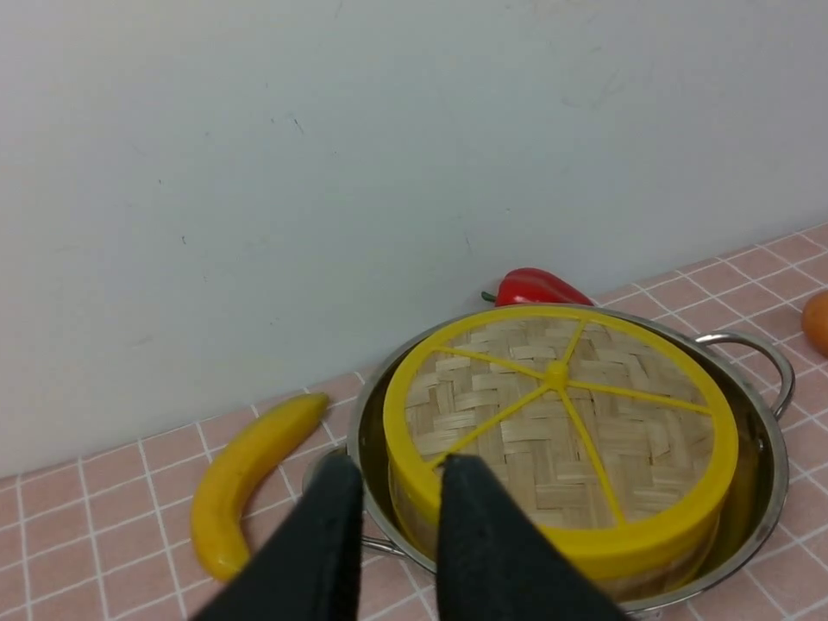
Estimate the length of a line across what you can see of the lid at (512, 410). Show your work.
Actual size: about 21.4 cm
Edges: (390, 382), (735, 461)
Size in pixels = sqrt((735 - 390)^2 + (461 - 382)^2) = 354 px
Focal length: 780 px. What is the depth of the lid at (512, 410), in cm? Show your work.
Depth = focal length * actual size / size in pixels = 780 * 21.4 / 354 = 47.2 cm
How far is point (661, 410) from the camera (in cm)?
49.1
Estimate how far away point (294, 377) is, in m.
0.667
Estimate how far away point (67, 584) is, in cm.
52.2
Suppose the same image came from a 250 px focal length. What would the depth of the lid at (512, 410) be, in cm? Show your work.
Depth = focal length * actual size / size in pixels = 250 * 21.4 / 354 = 15.1 cm
